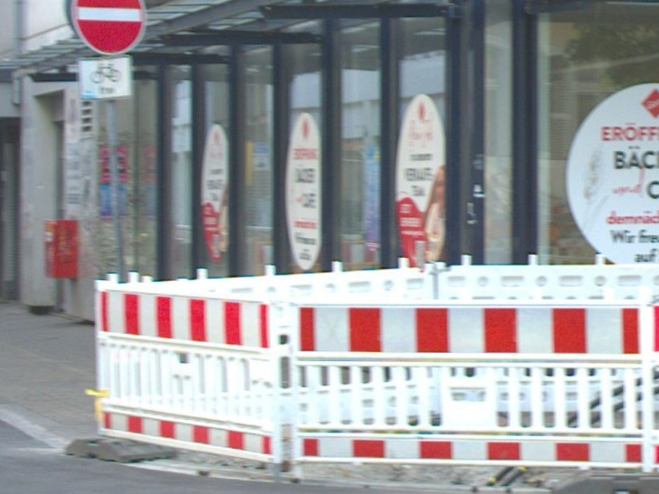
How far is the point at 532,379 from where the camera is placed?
59.4 feet

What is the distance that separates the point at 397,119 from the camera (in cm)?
2414

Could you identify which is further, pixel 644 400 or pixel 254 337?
pixel 644 400

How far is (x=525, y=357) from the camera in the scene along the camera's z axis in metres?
15.5

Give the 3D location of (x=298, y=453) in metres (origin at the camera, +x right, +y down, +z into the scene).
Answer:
(-0.18, 1.18, 16.06)

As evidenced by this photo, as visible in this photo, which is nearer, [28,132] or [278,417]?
[278,417]

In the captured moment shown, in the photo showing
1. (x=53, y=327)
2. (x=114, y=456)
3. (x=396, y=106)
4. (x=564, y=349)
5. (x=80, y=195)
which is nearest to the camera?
(x=564, y=349)

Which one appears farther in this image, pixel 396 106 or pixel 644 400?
pixel 396 106

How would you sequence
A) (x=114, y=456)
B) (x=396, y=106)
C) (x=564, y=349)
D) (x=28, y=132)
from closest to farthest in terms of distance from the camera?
(x=564, y=349) → (x=114, y=456) → (x=396, y=106) → (x=28, y=132)

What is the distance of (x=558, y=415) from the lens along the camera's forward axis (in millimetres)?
18169

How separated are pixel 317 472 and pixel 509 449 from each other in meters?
1.28

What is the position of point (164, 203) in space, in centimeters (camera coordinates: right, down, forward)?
(-194, -51, 3323)

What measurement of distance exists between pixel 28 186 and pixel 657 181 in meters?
23.6

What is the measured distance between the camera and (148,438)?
1739 centimetres

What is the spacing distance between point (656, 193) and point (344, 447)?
5375mm

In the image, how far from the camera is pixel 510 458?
15.6 meters

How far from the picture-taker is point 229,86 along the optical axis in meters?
29.6

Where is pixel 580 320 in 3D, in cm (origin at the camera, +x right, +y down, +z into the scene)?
(138, 40, 1536)

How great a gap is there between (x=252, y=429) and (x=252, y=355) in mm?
426

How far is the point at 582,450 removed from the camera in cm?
1539

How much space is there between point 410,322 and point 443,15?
5.26 meters

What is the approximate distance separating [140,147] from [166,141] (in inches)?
13.7

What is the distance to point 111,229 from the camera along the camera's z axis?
3419cm
